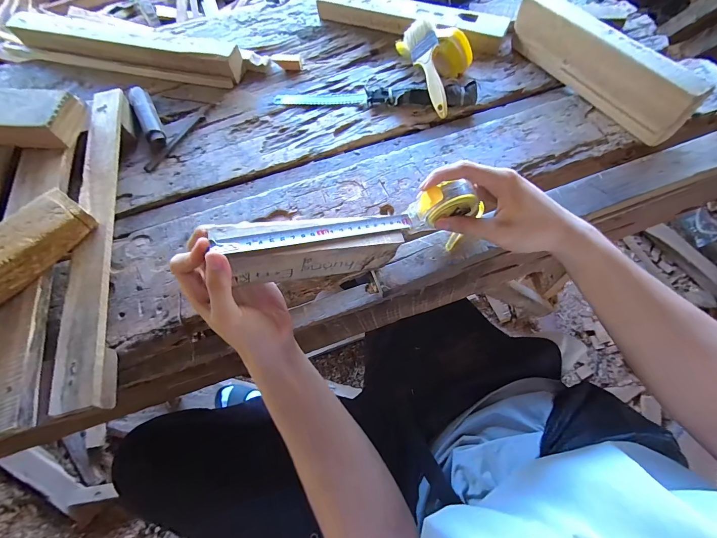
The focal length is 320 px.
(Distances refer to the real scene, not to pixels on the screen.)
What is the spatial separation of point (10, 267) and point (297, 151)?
357 millimetres

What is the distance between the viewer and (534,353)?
48.2 centimetres

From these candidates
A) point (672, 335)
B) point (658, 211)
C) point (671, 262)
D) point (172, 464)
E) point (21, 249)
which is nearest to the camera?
point (672, 335)

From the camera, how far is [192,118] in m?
0.532

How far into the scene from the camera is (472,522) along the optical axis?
0.279m

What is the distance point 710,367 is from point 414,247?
28.5cm

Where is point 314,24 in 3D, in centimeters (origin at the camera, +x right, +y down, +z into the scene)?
(-8.6, -47.6, 63.0)

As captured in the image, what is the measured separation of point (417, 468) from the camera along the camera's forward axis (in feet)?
1.263

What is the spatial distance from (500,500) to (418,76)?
586mm

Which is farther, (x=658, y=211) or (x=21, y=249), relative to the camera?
(x=658, y=211)

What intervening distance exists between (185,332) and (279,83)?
0.442m

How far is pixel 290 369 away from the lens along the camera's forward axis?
0.328m

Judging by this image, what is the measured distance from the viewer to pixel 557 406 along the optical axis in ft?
1.324

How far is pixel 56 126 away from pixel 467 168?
20.51 inches

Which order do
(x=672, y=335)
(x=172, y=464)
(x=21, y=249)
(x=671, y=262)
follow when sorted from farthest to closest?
(x=671, y=262)
(x=172, y=464)
(x=21, y=249)
(x=672, y=335)

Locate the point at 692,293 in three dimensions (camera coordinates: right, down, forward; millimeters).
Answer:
(1057, 76, 1025)

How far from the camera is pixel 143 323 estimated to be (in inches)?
15.06

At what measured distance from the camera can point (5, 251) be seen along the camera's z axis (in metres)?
0.338

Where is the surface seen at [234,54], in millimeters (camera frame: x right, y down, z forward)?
(-207, -358, 540)

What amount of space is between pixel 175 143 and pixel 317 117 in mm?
227

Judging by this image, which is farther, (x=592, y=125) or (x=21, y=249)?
(x=592, y=125)

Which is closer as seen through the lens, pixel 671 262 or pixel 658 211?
pixel 658 211

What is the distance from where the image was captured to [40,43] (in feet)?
1.925
